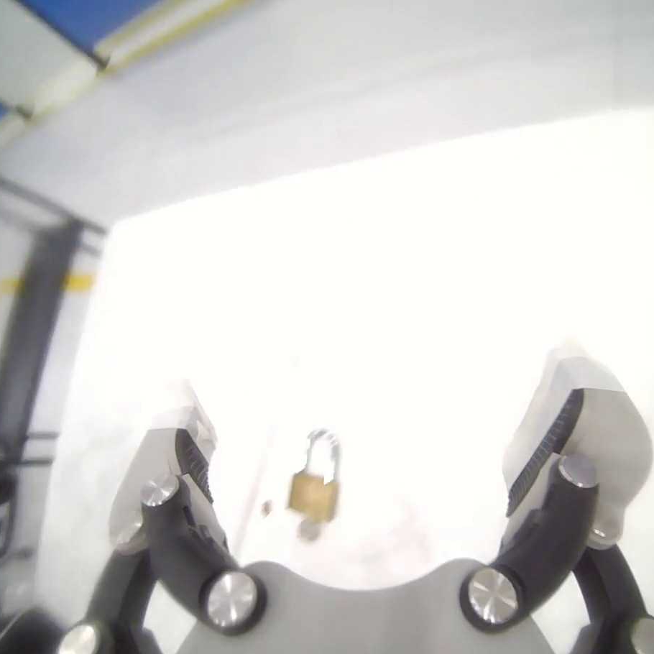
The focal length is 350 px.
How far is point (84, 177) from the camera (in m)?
2.17
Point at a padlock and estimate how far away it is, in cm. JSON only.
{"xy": [312, 493], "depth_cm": 30.8}
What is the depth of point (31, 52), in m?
2.18
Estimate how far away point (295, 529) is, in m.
0.31
